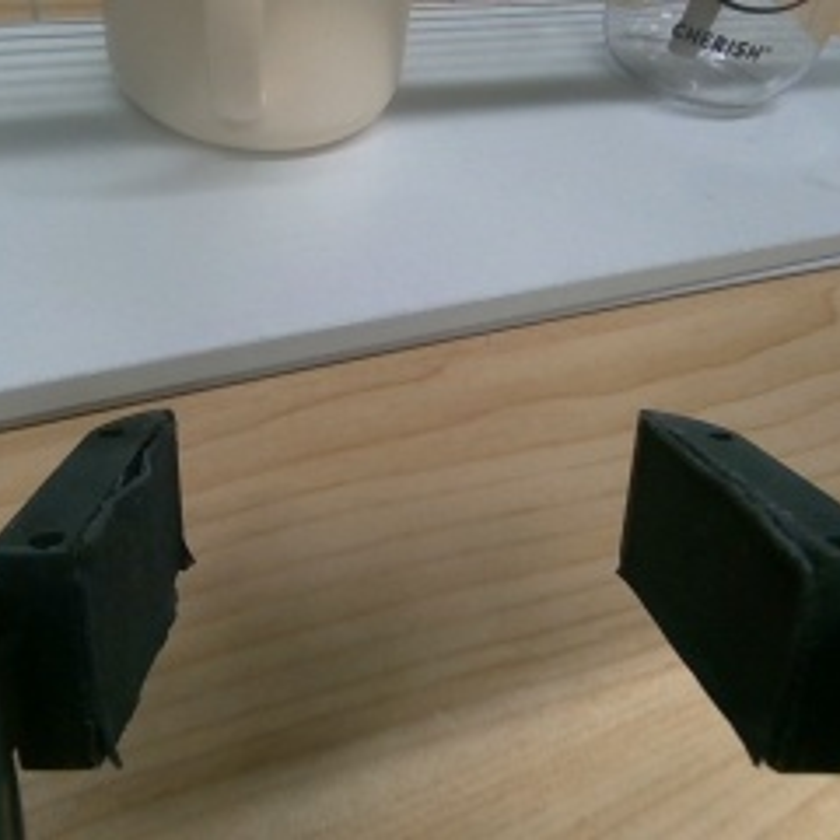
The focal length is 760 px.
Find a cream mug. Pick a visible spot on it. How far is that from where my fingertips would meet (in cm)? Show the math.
Where the fingertips would meet: pixel (394, 470), depth: about 11.4 cm
Cream mug: pixel (264, 71), depth: about 18.8 cm
Forward = object depth - fingertip depth = 18.8 - 11.4 = 7.4 cm
Right of the fingertips: about -2.6 cm
Down from the fingertips: about -9.4 cm
Straight-line distance = sqrt(forward^2 + right^2 + down^2) = sqrt(7.4^2 + (-2.6)^2 + (-9.4)^2) = 12.2 cm
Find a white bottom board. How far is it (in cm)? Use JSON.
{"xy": [117, 264], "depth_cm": 17.7}
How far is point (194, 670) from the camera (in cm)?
13.7
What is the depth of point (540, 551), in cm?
16.1
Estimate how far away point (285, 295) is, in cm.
17.7
